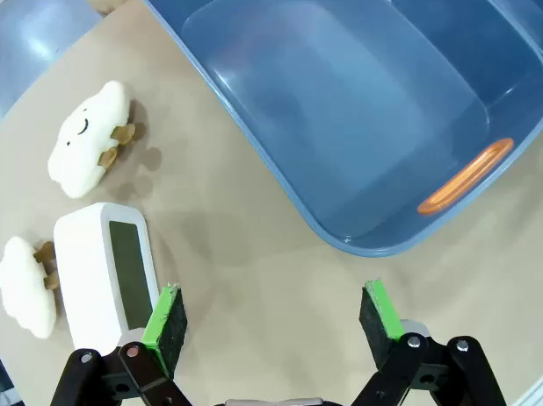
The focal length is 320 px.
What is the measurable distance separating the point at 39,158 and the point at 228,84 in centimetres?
22.8

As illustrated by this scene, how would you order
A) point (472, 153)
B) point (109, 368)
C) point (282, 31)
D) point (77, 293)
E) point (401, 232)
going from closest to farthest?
1. point (109, 368)
2. point (401, 232)
3. point (77, 293)
4. point (472, 153)
5. point (282, 31)

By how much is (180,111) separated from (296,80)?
4.11 inches

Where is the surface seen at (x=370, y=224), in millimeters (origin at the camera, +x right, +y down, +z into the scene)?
(74, 16, 229)

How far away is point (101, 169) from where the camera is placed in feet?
0.800

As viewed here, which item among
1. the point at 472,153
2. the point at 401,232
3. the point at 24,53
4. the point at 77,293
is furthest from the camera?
the point at 24,53

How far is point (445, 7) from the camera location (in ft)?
0.636

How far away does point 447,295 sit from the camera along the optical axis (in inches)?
8.73

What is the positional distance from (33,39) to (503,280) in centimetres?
247.6

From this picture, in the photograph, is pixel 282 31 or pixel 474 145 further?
pixel 282 31

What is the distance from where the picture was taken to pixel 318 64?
9.80 inches

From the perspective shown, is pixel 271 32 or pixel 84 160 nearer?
pixel 84 160

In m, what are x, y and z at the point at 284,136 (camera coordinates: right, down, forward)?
(0.010, -0.052, 0.245)

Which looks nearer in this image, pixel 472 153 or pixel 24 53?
pixel 472 153

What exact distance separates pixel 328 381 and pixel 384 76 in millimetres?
254

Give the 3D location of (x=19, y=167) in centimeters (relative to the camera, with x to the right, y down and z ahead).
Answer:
(-29.3, -4.3, 28.8)

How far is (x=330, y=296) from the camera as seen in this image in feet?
0.765

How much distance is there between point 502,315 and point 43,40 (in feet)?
7.768

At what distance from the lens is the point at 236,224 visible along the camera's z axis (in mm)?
248

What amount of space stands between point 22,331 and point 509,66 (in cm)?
53.5

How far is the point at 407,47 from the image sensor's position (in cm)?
24.1

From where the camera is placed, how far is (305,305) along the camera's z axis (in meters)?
0.235

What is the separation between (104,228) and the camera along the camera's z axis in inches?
7.61
